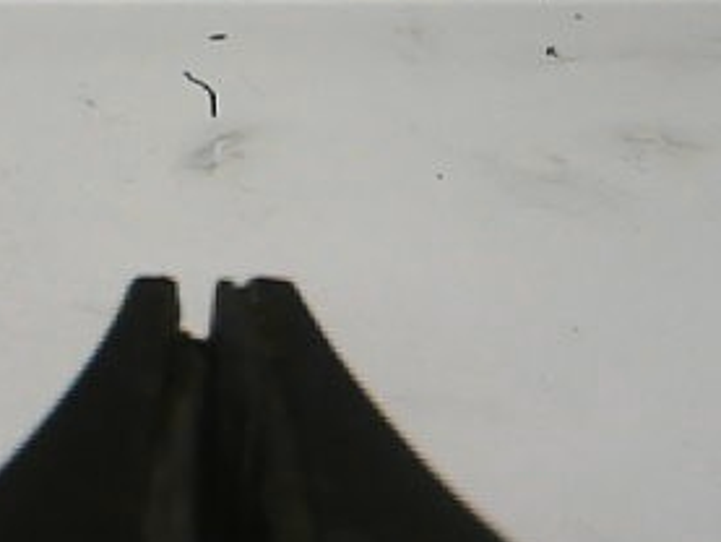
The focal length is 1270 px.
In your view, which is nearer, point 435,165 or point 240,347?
point 240,347

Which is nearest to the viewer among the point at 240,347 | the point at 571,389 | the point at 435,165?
the point at 240,347

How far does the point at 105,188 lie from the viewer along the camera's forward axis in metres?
0.468

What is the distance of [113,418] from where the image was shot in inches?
3.70

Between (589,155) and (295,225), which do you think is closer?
(295,225)

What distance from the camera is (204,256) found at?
17.49 inches

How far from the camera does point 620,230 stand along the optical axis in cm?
47.4

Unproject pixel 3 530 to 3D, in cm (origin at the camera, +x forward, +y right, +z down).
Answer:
(7.7, -2.1, 1.5)

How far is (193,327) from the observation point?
1.377ft

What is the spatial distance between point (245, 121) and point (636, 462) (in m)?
0.203

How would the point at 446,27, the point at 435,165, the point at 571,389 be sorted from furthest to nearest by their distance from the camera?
the point at 446,27 > the point at 435,165 > the point at 571,389

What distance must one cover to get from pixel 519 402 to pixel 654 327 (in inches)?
2.37

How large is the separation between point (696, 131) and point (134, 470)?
468mm

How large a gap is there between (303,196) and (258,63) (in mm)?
92

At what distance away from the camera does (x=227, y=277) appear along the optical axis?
437 mm

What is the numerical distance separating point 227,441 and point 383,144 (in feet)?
1.306

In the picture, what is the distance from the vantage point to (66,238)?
0.445 meters

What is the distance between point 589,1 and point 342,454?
537 mm

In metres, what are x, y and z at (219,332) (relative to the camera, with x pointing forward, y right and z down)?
(0.124, -0.013, 0.006)

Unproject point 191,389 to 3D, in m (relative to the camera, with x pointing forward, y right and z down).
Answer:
(0.109, -0.014, 0.010)

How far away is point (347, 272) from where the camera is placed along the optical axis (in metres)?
0.444

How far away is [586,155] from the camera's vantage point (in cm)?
50.7

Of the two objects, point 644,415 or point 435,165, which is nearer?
point 644,415
